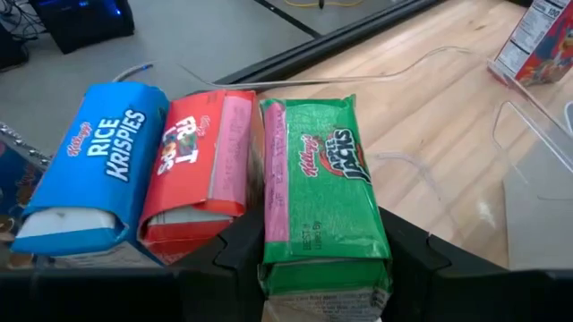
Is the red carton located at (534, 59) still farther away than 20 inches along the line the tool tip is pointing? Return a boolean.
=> False
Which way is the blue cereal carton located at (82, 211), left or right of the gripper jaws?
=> Left
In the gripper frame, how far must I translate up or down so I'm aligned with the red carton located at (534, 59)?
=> Up by 5.5 centimeters
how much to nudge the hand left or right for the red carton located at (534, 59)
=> Right by 26.7 centimeters
